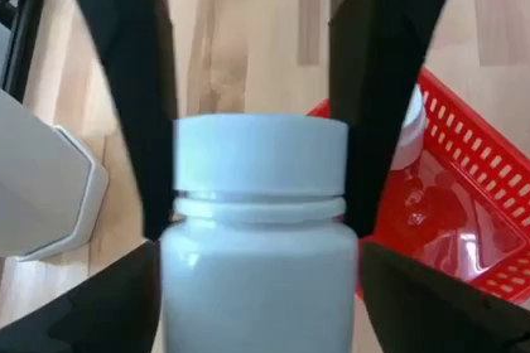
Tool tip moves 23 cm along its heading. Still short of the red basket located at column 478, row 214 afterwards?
No
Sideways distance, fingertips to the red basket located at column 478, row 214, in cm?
Right: 15.7 cm
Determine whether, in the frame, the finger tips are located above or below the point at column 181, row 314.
Above
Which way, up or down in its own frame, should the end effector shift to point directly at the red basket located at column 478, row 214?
Down
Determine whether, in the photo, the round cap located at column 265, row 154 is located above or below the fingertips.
Above
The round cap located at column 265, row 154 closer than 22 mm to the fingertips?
No
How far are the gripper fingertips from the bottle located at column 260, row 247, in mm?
37 mm
